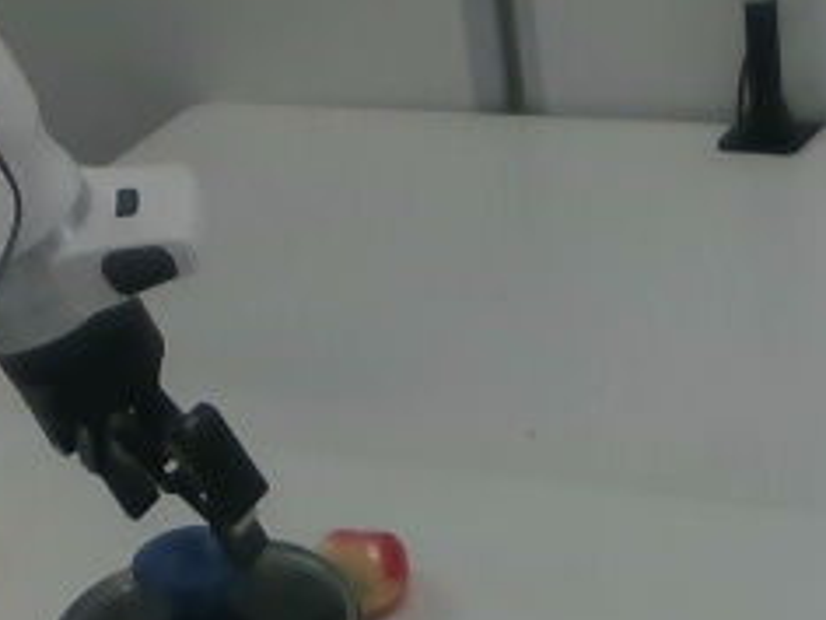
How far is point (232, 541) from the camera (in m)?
1.077
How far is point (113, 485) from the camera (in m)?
1.132
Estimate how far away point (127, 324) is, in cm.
100.7
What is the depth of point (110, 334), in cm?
100.0
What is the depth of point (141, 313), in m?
1.022
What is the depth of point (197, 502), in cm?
105.3
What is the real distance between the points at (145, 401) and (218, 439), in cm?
4.0
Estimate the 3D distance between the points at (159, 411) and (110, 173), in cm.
11.7
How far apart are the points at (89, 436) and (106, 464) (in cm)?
6.2
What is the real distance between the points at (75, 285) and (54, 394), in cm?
6.6
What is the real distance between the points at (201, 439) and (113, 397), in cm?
4.6
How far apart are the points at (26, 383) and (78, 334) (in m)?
0.038
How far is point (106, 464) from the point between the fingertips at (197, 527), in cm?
5.9
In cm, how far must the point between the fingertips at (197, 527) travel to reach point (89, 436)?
8.8
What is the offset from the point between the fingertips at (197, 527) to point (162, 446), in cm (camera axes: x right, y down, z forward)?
-0.7, -3.7, -8.3
